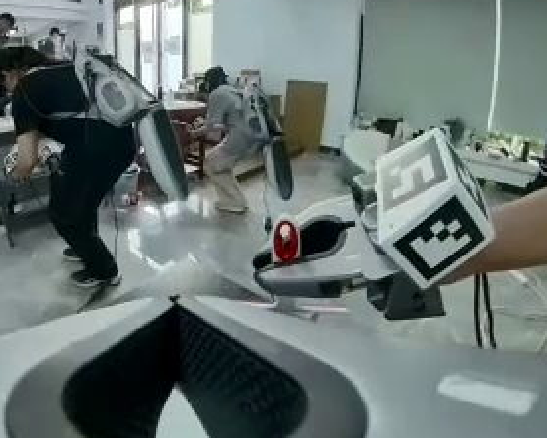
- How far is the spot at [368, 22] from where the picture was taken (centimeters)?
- approximately 367.6 centimeters
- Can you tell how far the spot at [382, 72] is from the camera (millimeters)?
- approximately 3921 millimeters
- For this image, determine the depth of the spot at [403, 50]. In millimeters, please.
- approximately 3687 millimeters
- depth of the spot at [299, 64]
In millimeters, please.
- approximately 4129 millimeters
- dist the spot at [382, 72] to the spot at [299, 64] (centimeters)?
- approximately 117.0 centimeters
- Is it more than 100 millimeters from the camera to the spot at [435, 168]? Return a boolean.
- true
